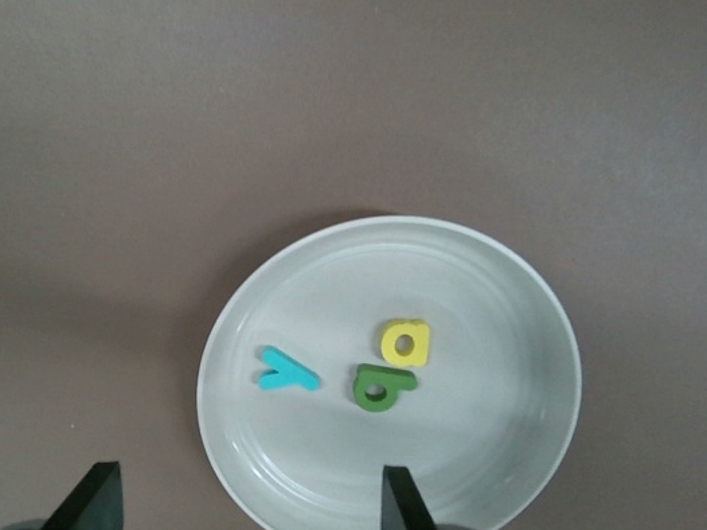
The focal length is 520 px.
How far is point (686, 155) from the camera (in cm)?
25.8
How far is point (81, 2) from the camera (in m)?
0.242
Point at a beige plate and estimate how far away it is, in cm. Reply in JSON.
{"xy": [489, 371], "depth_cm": 28.5}
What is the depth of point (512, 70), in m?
0.248
